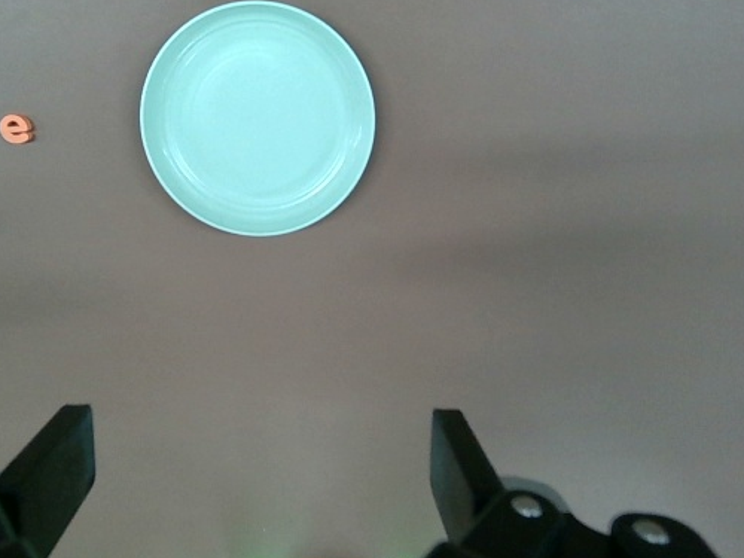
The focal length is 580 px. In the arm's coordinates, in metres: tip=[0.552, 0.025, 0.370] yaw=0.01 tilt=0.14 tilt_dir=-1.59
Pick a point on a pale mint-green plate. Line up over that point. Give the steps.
Pale mint-green plate: at (258, 106)
Spot straight below the gripper: (291, 174)
Offset right in the picture ≈ -0.027 m
Offset up in the picture ≈ 0.061 m
Picture right, in the arm's axes = (cos(yaw), sin(yaw)) = (cos(0.01), sin(0.01)) = (1.000, 0.010)
Picture up, in the arm's axes = (-sin(yaw), cos(yaw)) = (-0.010, 1.000)
Move = offset right × picture right + offset up × picture up = -0.027 × (1.000, 0.010) + 0.061 × (-0.010, 1.000) = (-0.028, 0.061) m
Goal = tip + move = (0.552, 0.025) + (-0.028, 0.061) = (0.524, 0.086) m
Distance to move = √((-0.028)² + 0.061²) = 0.067 m
Lined up before the move (within 0.02 m)? 0.067 ≥ 0.02, so no
